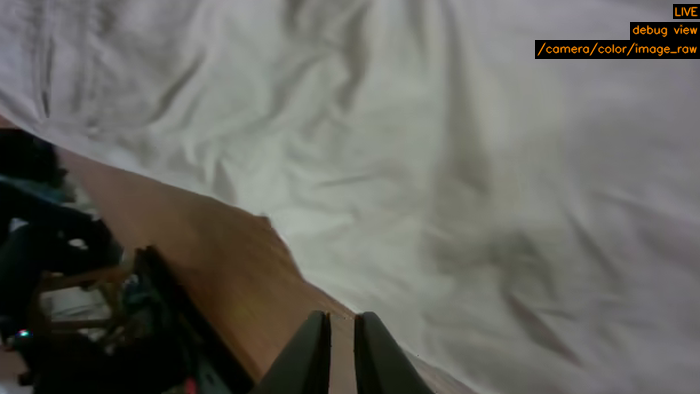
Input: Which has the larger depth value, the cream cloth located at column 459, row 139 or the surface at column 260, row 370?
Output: The surface at column 260, row 370.
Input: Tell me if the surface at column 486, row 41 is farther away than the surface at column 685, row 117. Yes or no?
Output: Yes.
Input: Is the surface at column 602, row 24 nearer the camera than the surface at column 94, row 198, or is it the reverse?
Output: The surface at column 602, row 24.
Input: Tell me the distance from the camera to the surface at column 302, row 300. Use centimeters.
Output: 32.1 centimetres.
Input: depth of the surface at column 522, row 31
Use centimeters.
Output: 20.3 centimetres.
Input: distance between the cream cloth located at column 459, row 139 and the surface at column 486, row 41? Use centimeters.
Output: 5.7 centimetres.
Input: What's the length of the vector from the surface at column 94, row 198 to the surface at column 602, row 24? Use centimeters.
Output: 69.1 centimetres.
